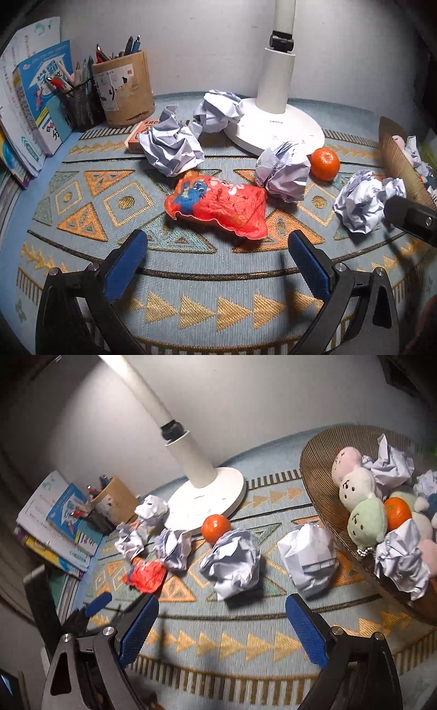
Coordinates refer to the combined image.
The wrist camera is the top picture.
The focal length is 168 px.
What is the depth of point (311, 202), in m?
0.15
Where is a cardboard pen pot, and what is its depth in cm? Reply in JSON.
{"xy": [124, 87], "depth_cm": 19.2}
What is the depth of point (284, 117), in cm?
23.0
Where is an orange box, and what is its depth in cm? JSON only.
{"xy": [142, 133], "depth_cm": 15.4}
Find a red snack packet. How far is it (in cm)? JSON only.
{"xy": [218, 207], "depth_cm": 12.5}
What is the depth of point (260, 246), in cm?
12.6
